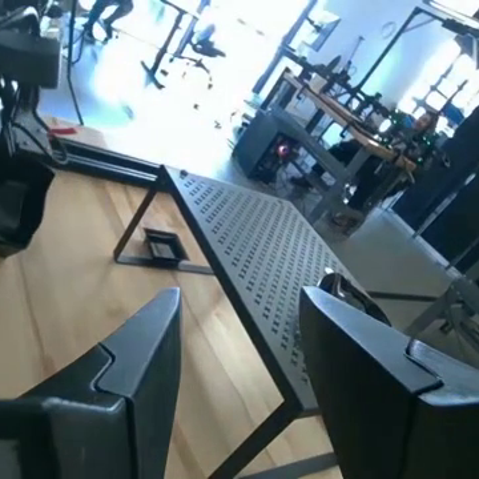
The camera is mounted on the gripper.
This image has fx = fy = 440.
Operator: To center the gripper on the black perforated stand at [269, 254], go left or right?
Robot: The answer is right.
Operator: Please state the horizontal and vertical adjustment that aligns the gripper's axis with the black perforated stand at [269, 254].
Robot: Move the gripper 2.1 in to the right and 5.1 in down.
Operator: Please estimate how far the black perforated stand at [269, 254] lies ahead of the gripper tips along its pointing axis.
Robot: Roughly 13.5 in ahead of the tips.
